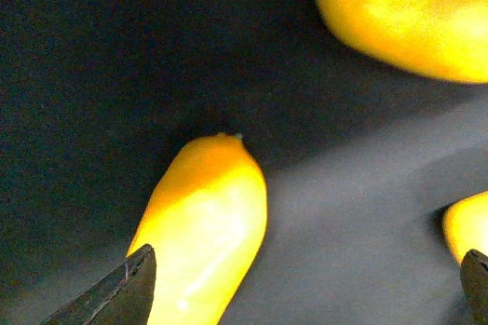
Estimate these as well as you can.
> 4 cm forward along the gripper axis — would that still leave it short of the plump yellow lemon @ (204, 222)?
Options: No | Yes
Yes
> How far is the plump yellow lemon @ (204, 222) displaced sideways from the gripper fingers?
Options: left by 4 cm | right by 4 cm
left by 4 cm
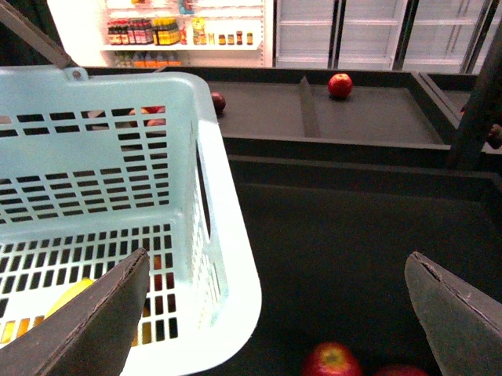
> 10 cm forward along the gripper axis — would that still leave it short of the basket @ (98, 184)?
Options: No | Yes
Yes
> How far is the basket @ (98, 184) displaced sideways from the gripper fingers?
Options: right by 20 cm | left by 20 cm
left by 20 cm
